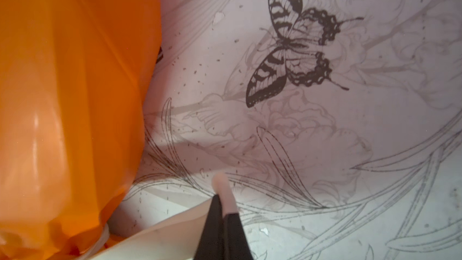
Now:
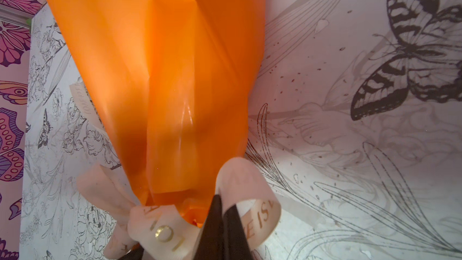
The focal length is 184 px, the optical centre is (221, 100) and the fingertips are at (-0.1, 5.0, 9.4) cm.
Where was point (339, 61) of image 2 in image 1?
[234, 52]
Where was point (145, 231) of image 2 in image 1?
out of view
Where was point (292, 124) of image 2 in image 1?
[196, 117]
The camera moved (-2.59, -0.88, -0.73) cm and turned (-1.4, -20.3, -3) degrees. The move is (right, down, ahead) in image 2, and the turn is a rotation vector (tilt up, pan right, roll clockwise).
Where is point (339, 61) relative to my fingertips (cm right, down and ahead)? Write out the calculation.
In image 1: (234, 52)
Lens distortion: small
Corrected for the turn = (234, 52) rotated by (1.4, 20.3, 3) degrees = (308, 45)
Parallax in x = 308 - 339 = -31 px
Pixels from centre = 308 - 221 = 87 px
Depth = (focal length * move right - pixels from centre * move ahead) / parallax = (184 * (-2.59) - 87 * (-0.73)) / (-31) = (-476.56 - (-63.51)) / (-31) = -413.05 / (-31) = 13.3 cm
Right of the camera = (x - centre x) * depth / focal length = (339 - 221) * 13.3 / 184 = 8.5 cm
Down from the camera = (y - centre y) * depth / focal length = (61 - 100) * 13.3 / 184 = -2.8 cm
Offset = (right, down, depth) - fingertips = (8.5, -2.8, 13.3) - (-0.1, 5.0, 9.4) = (8.6, -7.8, 3.9) cm
Between the fingers? no
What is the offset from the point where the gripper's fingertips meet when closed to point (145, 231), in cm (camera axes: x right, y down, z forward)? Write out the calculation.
In image 1: out of view, so can't triangulate
Depth by eye ≈ 10.0 cm
Right of the camera ≈ -4.2 cm
Down from the camera ≈ 6.7 cm
Offset = (right, down, depth) - fingertips = (-4.2, 6.7, 10.0) - (-0.1, 5.0, 9.4) = (-4.1, 1.7, 0.6) cm
Between the fingers? maybe
